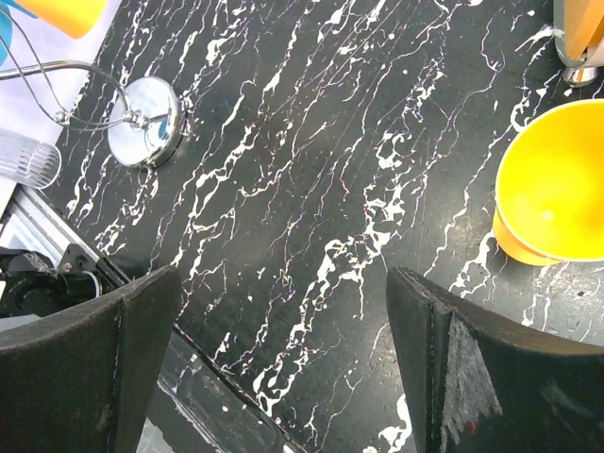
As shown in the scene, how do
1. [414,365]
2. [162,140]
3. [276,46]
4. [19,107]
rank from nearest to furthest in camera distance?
[414,365] → [276,46] → [162,140] → [19,107]

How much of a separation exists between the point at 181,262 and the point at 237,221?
0.104m

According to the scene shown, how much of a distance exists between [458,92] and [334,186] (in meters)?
0.160

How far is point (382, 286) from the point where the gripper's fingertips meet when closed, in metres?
0.257

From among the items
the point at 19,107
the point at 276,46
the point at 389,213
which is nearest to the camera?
the point at 389,213

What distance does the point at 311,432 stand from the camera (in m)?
0.399

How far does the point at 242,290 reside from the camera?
460mm

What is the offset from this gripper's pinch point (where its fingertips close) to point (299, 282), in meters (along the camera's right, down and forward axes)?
(0.005, 0.044, 0.278)

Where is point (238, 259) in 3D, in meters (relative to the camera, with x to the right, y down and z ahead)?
(-0.081, 0.037, 0.468)

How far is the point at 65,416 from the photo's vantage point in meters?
0.073

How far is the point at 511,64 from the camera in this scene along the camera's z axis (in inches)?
14.13

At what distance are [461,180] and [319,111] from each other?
183 millimetres

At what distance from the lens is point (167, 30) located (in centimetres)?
57.9

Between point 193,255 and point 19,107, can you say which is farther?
point 19,107

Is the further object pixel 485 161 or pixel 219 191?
pixel 219 191

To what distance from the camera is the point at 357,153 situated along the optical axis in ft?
1.368

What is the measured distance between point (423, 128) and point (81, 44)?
2.054ft

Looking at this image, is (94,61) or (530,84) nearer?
(530,84)

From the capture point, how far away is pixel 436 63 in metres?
0.391

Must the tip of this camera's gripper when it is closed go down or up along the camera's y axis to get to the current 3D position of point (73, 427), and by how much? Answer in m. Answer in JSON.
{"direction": "down", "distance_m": 0.024}

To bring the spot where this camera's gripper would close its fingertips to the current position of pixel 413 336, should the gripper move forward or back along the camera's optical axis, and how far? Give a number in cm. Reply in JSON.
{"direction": "back", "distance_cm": 3.4}

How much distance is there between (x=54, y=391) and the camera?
2.73 inches

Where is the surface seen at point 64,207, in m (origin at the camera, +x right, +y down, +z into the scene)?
(-0.414, -0.040, 0.639)

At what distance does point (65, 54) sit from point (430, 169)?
0.656 meters

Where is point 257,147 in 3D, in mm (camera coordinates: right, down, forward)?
(-58, -106, 477)

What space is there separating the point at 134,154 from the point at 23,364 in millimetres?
542

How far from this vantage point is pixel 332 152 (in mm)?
430
